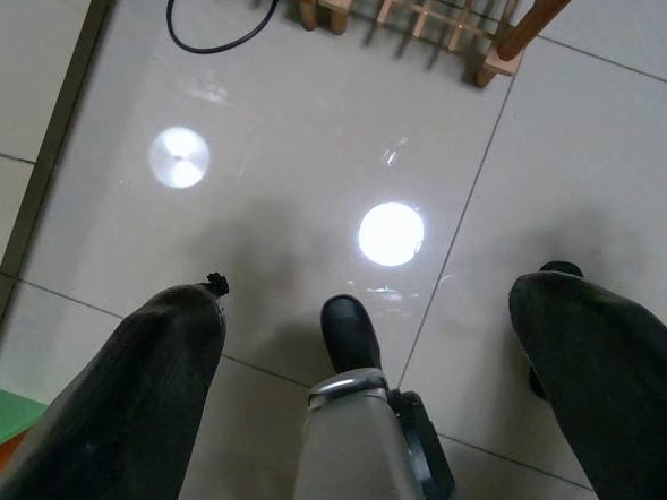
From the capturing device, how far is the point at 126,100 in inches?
25.47

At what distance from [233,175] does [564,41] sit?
0.496 metres

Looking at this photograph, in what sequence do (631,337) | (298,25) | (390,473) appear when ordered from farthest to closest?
(298,25) → (390,473) → (631,337)

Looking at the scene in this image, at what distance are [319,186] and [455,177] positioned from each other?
191 millimetres

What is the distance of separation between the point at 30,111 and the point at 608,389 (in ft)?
1.975

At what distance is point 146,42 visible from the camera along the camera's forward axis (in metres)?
0.643

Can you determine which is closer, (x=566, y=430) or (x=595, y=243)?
(x=566, y=430)

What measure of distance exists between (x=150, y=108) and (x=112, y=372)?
0.665 m

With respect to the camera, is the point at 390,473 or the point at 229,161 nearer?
the point at 390,473

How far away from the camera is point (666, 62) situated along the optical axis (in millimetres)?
627

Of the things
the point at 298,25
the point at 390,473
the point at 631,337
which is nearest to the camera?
the point at 631,337

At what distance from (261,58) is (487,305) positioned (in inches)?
18.66

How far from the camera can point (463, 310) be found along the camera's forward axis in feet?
2.139

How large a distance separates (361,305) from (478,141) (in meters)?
0.283

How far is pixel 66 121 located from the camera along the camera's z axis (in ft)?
2.017

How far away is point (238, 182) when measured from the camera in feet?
2.125

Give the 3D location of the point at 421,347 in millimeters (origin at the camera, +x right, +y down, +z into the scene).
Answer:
(126, 141, 657)

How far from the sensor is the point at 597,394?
75mm

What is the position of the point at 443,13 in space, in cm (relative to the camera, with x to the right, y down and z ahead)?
(14.6, -31.4, 60.2)

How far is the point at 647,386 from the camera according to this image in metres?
0.065

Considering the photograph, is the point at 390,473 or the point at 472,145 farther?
the point at 472,145

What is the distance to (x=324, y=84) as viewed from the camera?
2.091ft

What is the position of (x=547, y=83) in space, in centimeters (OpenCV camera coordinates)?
(29.7, -23.2, 63.2)
